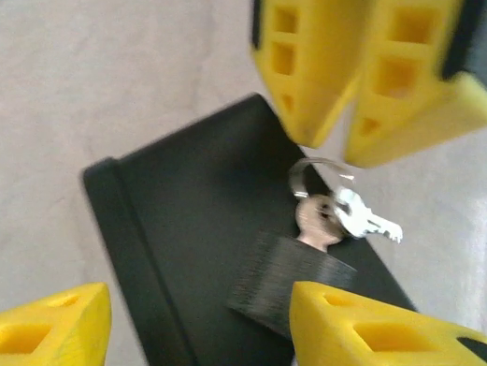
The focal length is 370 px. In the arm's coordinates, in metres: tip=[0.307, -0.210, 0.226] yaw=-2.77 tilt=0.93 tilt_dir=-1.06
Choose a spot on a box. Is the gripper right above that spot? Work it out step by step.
Box: at (183, 228)
Spot straight below the gripper: (218, 312)
Gap right in the image: about -0.012 m
Gap up in the image: about 0.029 m
Image right, in the arm's axes = (cos(yaw), sin(yaw)) = (cos(-2.77), sin(-2.77)) = (-0.932, -0.363)
Image up, in the arm's axes = (-sin(yaw), cos(yaw)) = (0.363, -0.932)
Move = gap right * image right + gap up * image up = -0.012 * (-0.932, -0.363) + 0.029 * (0.363, -0.932) = (0.022, -0.023) m
Goal = tip + move = (0.307, -0.210) + (0.022, -0.023) = (0.329, -0.233) m
Length of the move = sqrt(0.022^2 + (-0.023)^2) = 0.032 m
Lined up (within 0.02 m)? 0.032 >= 0.02, so no
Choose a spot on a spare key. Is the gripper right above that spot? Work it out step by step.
Spare key: at (368, 220)
Spot straight below the gripper: (218, 312)
Gap right in the image: about 0.053 m
Gap up in the image: about 0.029 m
Image right, in the arm's axes = (cos(yaw), sin(yaw)) = (cos(-2.77), sin(-2.77)) = (-0.932, -0.363)
Image up, in the arm's axes = (-sin(yaw), cos(yaw)) = (0.363, -0.932)
Move = gap right * image right + gap up * image up = 0.053 * (-0.932, -0.363) + 0.029 * (0.363, -0.932) = (-0.039, -0.046) m
Goal = tip + move = (0.307, -0.210) + (-0.039, -0.046) = (0.268, -0.256) m
Length of the move = sqrt((-0.039)^2 + (-0.046)^2) = 0.060 m
Lined up (within 0.02 m)? 0.060 >= 0.02, so no
